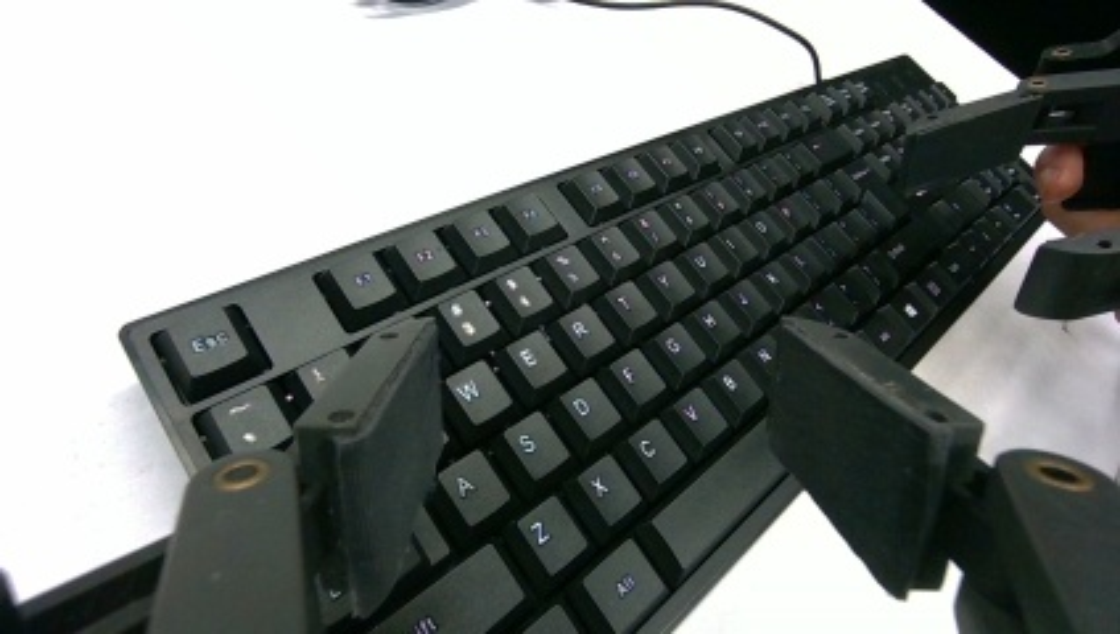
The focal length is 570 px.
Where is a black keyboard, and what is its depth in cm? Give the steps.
Pixel: (608, 281)
Opposite edges: (547, 175), (694, 600)
Size in the image = √((694 − 547)² + (600 − 175)²) = 450 px
Physical size ≈ 13.2 cm
Depth = focal length × physical size / size in the image = 570 × 13.2 / 450 = 16.7 cm
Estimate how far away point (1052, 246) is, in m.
0.135
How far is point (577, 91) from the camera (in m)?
0.254
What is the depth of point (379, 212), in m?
0.186
